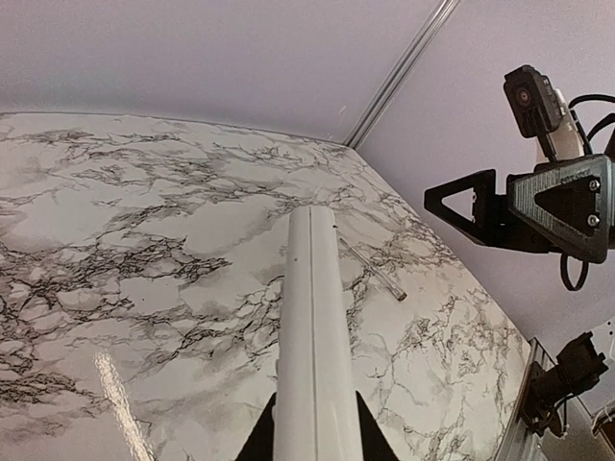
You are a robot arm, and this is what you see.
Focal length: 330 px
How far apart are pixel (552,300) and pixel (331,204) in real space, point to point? 56.0 centimeters
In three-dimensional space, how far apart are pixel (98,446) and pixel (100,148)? 35.9 centimeters
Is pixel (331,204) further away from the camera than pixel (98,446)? yes
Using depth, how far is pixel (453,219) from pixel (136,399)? 27.7 centimeters
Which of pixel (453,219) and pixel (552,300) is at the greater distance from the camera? pixel (552,300)
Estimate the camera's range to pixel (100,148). 35.8 centimeters
